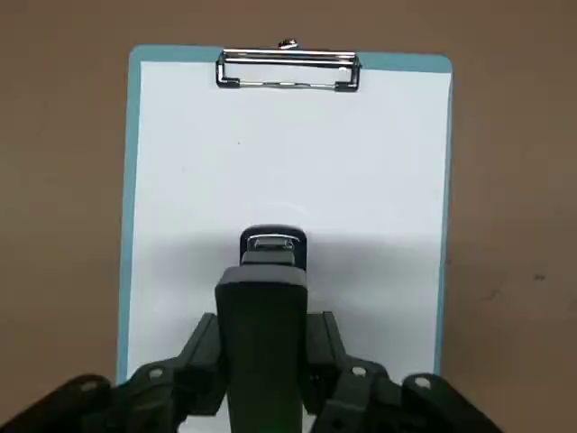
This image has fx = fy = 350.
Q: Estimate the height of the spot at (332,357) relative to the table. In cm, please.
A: 12.6
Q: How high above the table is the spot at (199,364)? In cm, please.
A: 13.0
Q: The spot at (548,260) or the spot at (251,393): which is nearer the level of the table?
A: spot at (548,260)
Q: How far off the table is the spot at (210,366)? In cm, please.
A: 13.0
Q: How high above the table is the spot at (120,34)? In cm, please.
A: 0.0
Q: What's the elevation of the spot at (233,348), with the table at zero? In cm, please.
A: 11.9
